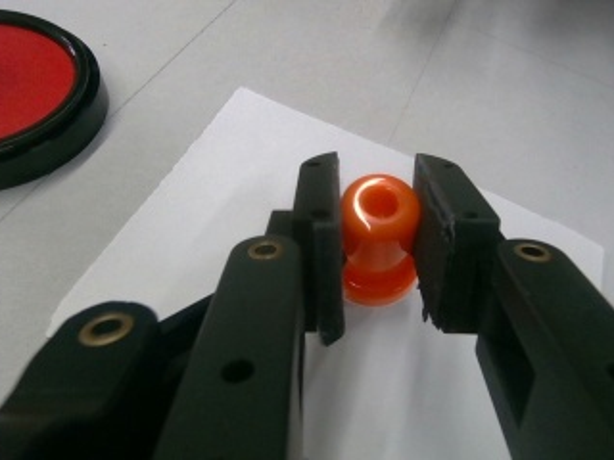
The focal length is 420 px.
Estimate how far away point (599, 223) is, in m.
0.16
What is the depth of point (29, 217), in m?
0.12
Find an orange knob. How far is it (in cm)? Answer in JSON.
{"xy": [378, 200], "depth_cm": 10.1}
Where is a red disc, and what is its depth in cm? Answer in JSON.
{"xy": [6, 68], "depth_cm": 13.1}
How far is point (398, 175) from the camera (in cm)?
15.2
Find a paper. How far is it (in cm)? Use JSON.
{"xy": [396, 395], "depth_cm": 11.2}
